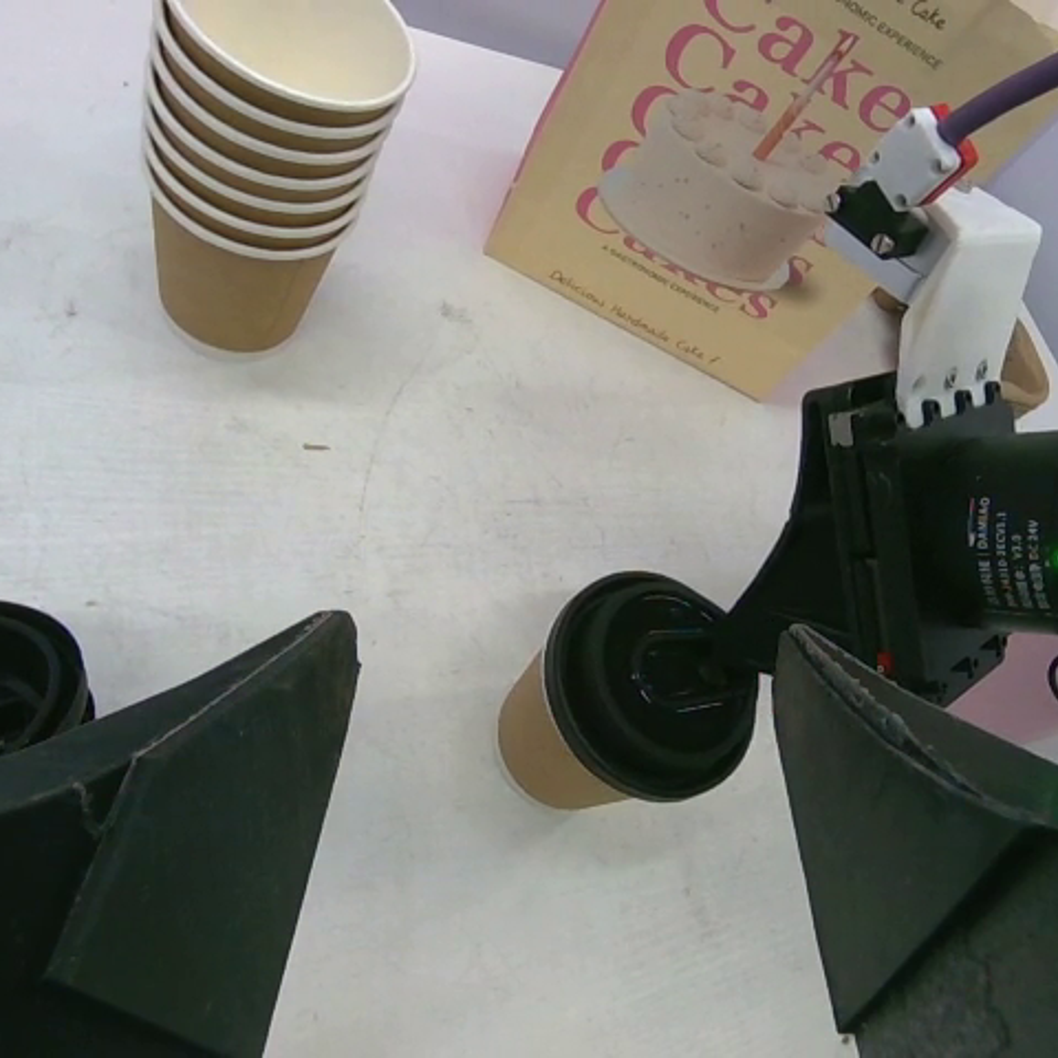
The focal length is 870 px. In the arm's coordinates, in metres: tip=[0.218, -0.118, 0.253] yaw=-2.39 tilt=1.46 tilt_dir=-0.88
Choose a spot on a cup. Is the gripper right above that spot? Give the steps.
Cup: at (627, 710)
Going straight down, the gripper lands at: (298, 877)
Error right in the picture: about 0.087 m
Error up in the picture: about 0.049 m
Picture right, in the arm's axes = (cos(yaw), sin(yaw)) = (cos(-2.39), sin(-2.39)) = (-0.731, -0.683)
Picture up, in the arm's axes = (-sin(yaw), cos(yaw)) = (0.683, -0.731)
Move = error right * picture right + error up * picture up = 0.087 * (-0.731, -0.683) + 0.049 * (0.683, -0.731) = (-0.030, -0.095) m
Goal = tip + move = (0.218, -0.118) + (-0.030, -0.095) = (0.188, -0.213) m
Distance to move = sqrt((-0.030)^2 + (-0.095)^2) = 0.100 m
Lined up (within 0.02 m)? 0.100 >= 0.02, so no
